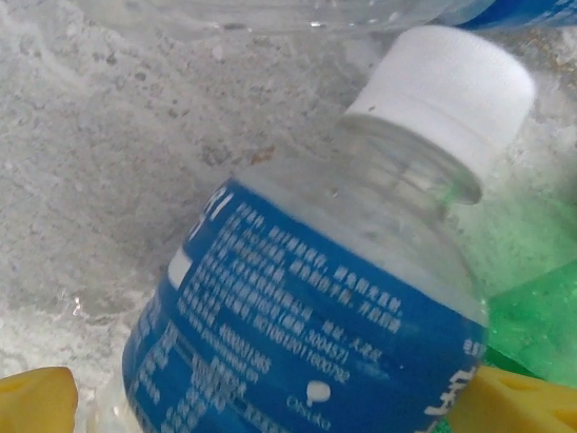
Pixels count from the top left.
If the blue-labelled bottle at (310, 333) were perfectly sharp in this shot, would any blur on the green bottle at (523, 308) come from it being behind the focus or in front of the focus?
Behind the focus.

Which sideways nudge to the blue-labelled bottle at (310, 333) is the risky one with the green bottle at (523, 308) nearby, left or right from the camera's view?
Right.

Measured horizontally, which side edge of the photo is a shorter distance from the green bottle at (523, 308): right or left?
Right.

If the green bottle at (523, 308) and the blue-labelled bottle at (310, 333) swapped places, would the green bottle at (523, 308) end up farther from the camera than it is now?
No.

